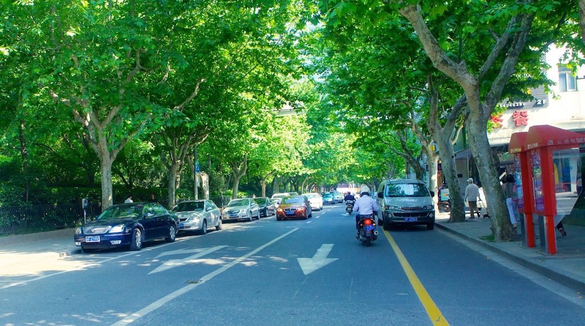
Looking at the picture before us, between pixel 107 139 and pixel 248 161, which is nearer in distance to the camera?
pixel 107 139

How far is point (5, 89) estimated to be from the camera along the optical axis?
1761 cm

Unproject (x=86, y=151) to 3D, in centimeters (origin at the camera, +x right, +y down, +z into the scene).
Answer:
(-1103, -62, 2709)

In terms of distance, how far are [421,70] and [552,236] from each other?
672 centimetres

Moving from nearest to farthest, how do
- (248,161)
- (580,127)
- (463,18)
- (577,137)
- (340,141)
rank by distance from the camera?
(577,137), (463,18), (580,127), (248,161), (340,141)

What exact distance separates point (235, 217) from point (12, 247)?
1451 cm

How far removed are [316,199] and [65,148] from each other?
20.8 meters

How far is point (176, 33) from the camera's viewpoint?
1672cm

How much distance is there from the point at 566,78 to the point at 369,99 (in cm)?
1757

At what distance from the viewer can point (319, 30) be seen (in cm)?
1502

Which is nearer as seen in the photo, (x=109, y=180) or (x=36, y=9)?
(x=36, y=9)

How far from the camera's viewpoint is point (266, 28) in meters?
18.0

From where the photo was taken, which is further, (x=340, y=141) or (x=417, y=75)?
(x=340, y=141)

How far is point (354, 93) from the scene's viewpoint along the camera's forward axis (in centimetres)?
2109

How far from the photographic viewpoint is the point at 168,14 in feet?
52.4

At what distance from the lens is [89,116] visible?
19.6 metres

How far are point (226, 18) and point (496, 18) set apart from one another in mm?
9607

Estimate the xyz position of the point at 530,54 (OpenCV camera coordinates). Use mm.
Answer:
(6462, -2937, 13703)

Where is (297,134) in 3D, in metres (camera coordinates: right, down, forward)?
(0.46, -2.47, 43.91)

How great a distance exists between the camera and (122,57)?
16.5m

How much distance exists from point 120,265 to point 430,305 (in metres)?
7.64

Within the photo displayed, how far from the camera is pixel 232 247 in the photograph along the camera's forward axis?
14695 mm

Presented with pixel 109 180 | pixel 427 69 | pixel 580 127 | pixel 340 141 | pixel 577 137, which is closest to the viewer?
pixel 577 137
